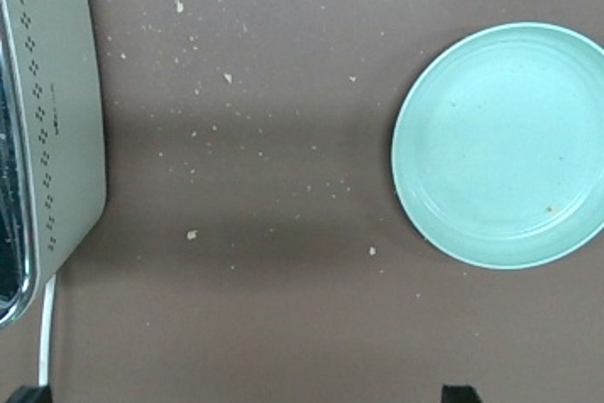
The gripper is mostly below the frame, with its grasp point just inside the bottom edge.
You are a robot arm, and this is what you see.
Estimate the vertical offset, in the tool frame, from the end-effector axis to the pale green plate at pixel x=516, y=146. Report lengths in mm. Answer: Nudge it 34 mm up.
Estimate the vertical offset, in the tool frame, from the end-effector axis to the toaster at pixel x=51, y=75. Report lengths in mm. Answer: Nudge it 88 mm up.
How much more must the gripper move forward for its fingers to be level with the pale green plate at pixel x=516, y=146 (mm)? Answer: Estimated 374 mm.
